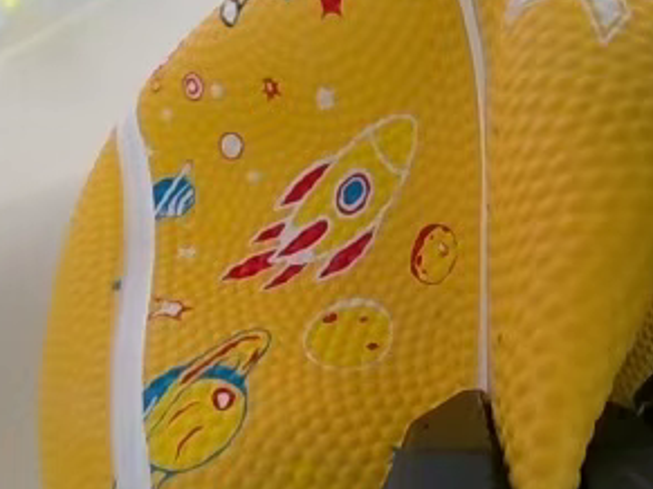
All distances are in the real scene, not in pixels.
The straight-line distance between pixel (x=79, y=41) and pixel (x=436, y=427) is 293 mm.
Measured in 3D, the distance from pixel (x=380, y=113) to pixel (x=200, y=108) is 36 mm.
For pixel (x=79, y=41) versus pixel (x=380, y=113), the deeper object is pixel (x=79, y=41).
